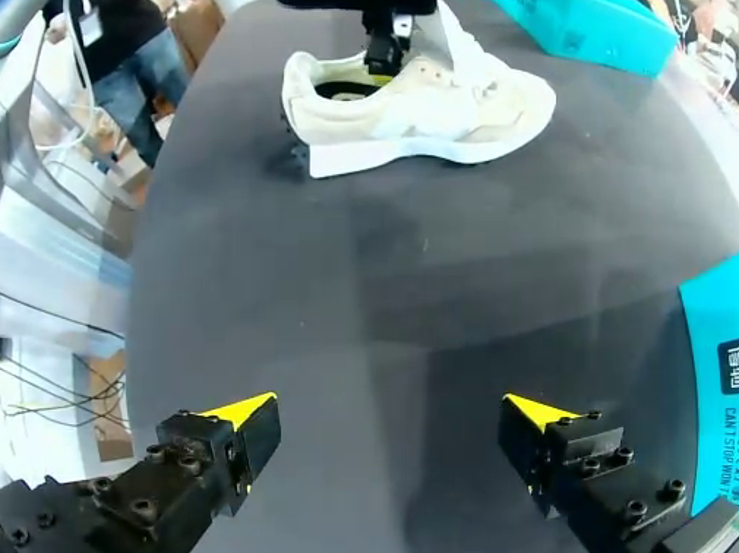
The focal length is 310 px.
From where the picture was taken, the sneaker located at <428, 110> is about 23.0 centimeters away.
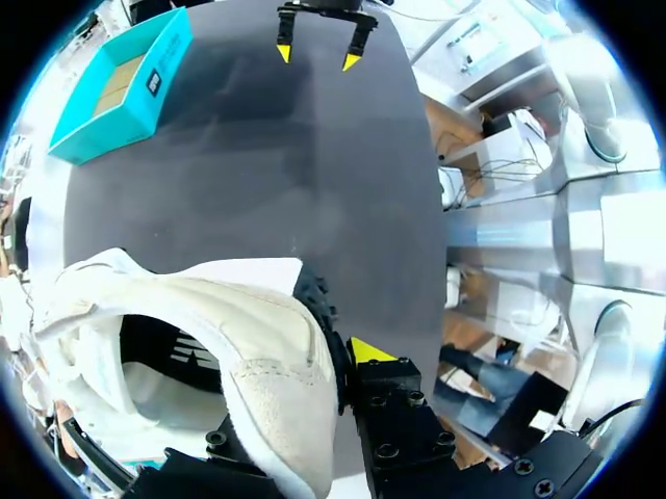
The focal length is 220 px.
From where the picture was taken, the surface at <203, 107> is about 32.4 centimeters away.
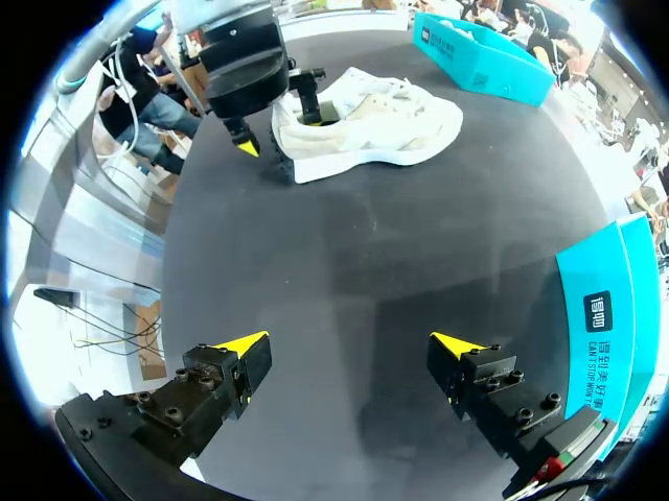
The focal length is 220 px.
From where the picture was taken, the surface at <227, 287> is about 26.1 centimeters away.
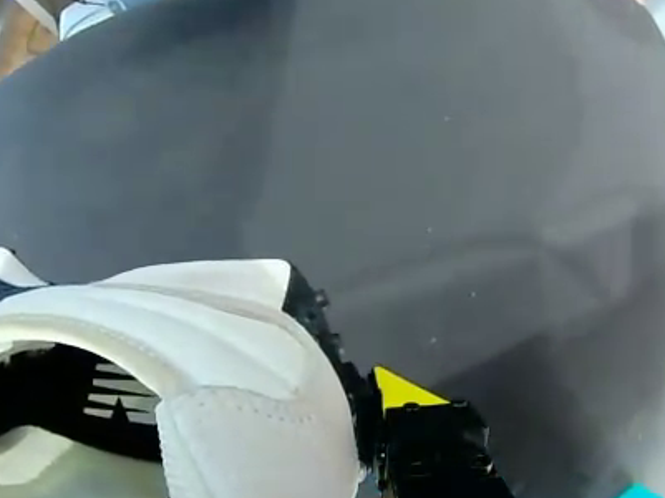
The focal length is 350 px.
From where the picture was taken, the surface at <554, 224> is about 24.2 centimeters away.
